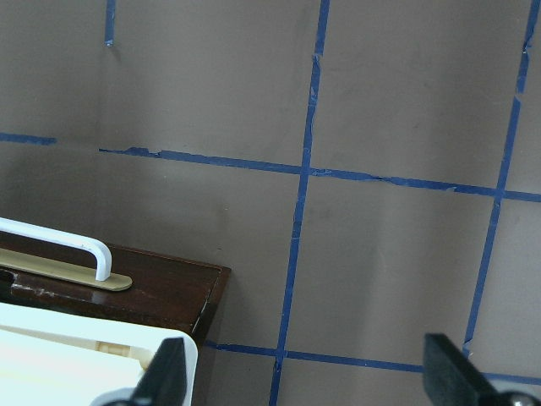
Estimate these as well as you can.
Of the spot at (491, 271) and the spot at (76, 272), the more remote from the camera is the spot at (491, 271).
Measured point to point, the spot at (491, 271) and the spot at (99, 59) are 54.3 cm apart.
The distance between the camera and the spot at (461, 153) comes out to 46.9 cm.
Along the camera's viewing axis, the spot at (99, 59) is 45.5 cm out.
